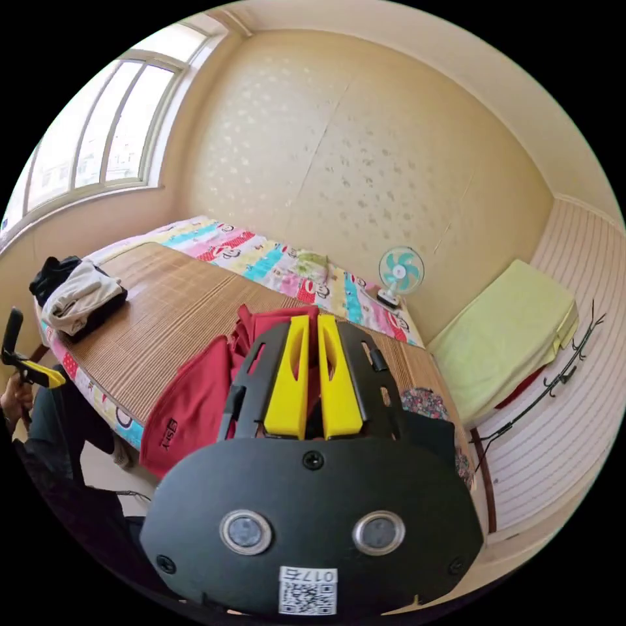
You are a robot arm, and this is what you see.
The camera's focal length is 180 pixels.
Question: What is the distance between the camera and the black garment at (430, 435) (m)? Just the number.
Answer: 0.405

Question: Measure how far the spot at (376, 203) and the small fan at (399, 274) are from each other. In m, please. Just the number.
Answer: 0.648

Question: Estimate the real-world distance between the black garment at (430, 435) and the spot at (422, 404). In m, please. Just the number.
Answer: 0.282

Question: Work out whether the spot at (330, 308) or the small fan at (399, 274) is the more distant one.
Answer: small fan at (399, 274)

